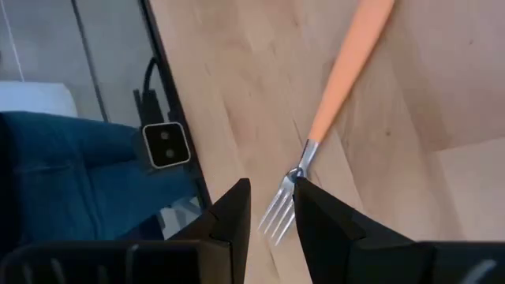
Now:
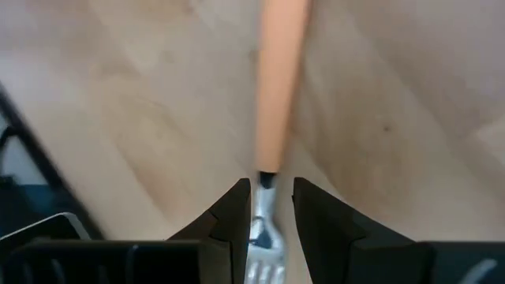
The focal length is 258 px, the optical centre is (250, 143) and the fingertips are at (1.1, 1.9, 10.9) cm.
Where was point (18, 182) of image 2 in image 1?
[156, 95]
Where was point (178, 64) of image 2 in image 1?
[278, 55]
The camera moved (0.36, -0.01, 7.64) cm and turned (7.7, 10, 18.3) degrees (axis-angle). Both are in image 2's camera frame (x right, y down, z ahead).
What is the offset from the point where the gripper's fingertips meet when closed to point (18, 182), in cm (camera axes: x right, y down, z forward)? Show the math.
Match in image 1: (156, 95)
Lens distortion: small
Without the rotation = (156, 95) rotated by (-7.7, -10, -18.3) degrees = (97, 169)
Parallax in x = 97 - 18 = 79 px
Pixels from centre = 97 - 250 = -153 px
Depth = (focal length * move right - pixels from centre * move ahead) / parallax = (258 * 0.36 - (-153) * 7.64) / 79 = (92.88 - (-1168.92)) / 79 = 1261.8 / 79 = 16.0 cm
Right of the camera: about -14.6 cm
Down from the camera: about 2.4 cm
From the fingertips = (right, down, depth) - fingertips = (-14.6, 2.4, 16.0) - (1.1, 1.9, 10.9) = (-15.7, 0.5, 5.1) cm
Would closing now pinch that exact spot? no
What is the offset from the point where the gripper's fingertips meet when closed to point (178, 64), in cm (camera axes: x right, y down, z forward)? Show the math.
Match in image 1: (278, 55)
Lens distortion: small
Without the rotation = (278, 55) rotated by (-7.7, -10, -18.3) degrees = (211, 94)
Parallax in x = 211 - 178 = 33 px
Pixels from centre = 211 - 250 = -39 px
Depth = (focal length * move right - pixels from centre * move ahead) / parallax = (258 * 0.36 - (-39) * 7.64) / 33 = (92.88 - (-297.96)) / 33 = 390.84 / 33 = 11.8 cm
Right of the camera = (x - centre x) * depth / focal length = (178 - 250) * 11.8 / 258 = -3.3 cm
Down from the camera = (y - centre y) * depth / focal length = (64 - 143) * 11.8 / 258 = -3.6 cm
From the fingertips = (right, down, depth) - fingertips = (-3.3, -3.6, 11.8) - (1.1, 1.9, 10.9) = (-4.4, -5.5, 0.9) cm
Would closing now pinch that exact spot? no
